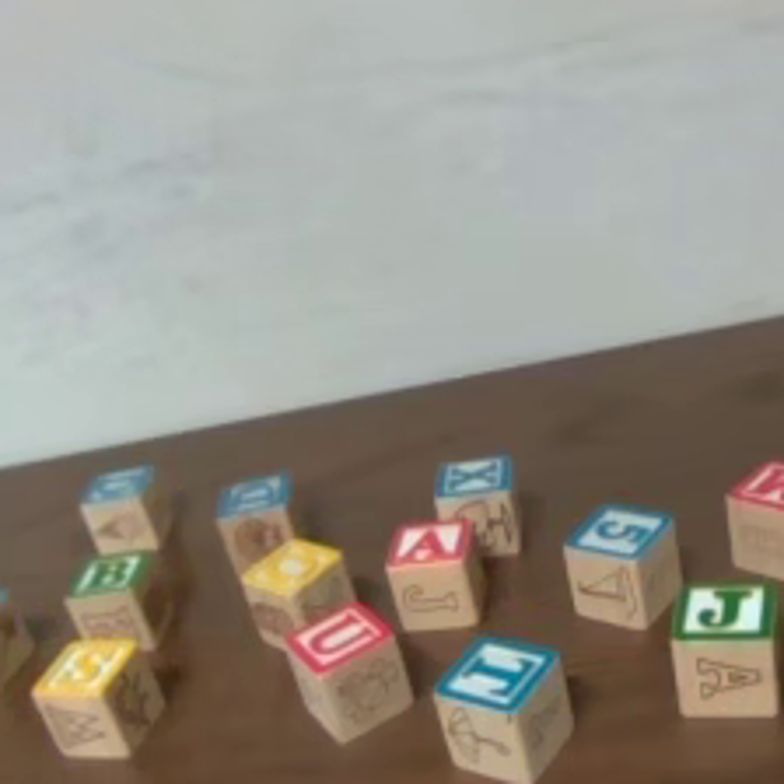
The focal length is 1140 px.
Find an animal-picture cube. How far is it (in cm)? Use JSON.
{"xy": [505, 694], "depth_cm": 33.7}
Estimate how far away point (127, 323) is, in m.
0.61
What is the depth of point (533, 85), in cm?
54.7
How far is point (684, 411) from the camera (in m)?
0.53
